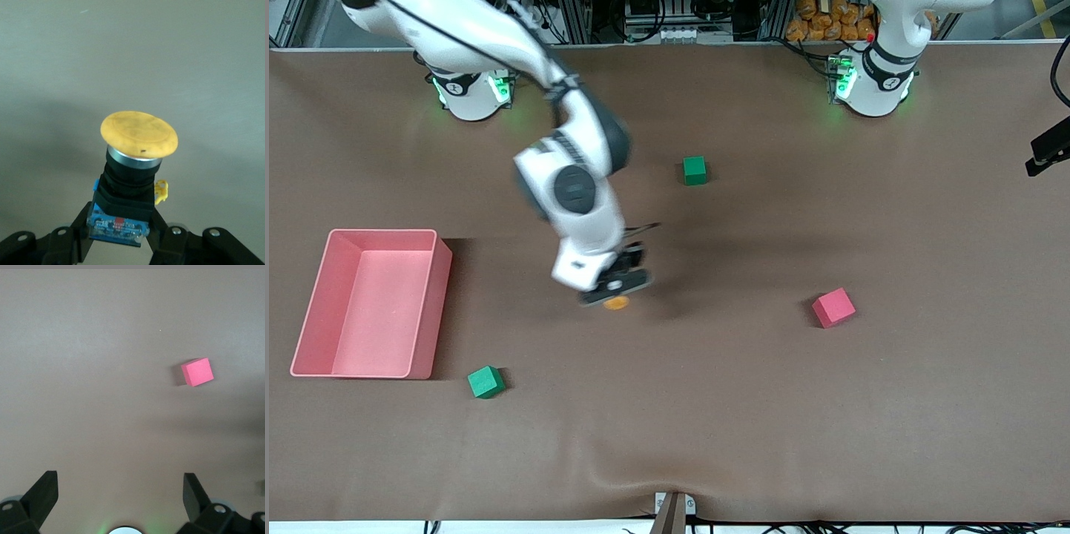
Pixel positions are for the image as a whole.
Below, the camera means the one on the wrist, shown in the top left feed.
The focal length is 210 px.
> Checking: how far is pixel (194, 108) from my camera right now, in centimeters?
26.6 cm
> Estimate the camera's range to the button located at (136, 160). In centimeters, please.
10.6 cm
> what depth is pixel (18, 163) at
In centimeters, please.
27.7 cm
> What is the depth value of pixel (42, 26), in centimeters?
25.6 cm
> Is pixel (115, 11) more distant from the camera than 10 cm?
yes
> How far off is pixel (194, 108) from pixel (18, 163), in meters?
0.236 m
